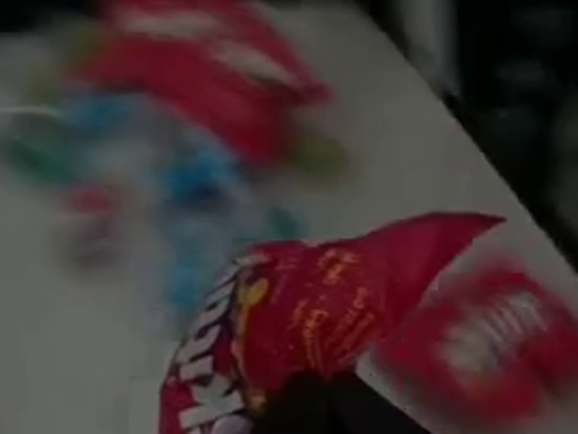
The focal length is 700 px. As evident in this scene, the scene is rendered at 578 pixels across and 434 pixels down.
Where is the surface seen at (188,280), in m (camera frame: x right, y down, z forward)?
(-0.041, 0.026, 0.275)

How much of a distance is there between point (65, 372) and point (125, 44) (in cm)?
20.8

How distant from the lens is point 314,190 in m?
0.336

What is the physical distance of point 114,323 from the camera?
10.78 inches

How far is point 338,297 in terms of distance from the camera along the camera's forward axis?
0.406 ft

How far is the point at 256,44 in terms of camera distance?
0.370 meters

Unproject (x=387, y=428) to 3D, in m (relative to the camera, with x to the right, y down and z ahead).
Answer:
(0.012, 0.025, 0.082)

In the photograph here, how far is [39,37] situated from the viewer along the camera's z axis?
0.433 m

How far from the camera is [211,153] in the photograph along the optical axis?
323 mm

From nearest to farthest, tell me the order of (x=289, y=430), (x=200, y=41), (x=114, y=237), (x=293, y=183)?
1. (x=289, y=430)
2. (x=114, y=237)
3. (x=293, y=183)
4. (x=200, y=41)

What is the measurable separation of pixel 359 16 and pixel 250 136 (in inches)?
7.21

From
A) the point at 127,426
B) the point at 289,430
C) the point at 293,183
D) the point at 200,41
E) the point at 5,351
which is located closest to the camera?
the point at 289,430

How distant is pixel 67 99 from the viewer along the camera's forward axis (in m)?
0.363

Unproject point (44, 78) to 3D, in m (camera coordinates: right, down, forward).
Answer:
(-0.137, -0.076, 0.392)

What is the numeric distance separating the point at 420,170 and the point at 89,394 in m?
0.197

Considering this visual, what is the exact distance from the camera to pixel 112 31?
0.402 m

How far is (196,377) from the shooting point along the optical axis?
127 millimetres

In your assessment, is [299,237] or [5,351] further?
[299,237]

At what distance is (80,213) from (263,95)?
10.4 centimetres

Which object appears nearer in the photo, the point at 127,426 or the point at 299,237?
the point at 127,426

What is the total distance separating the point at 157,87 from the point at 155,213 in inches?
3.53

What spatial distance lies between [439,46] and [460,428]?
0.266 meters

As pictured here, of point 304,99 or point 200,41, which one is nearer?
point 304,99
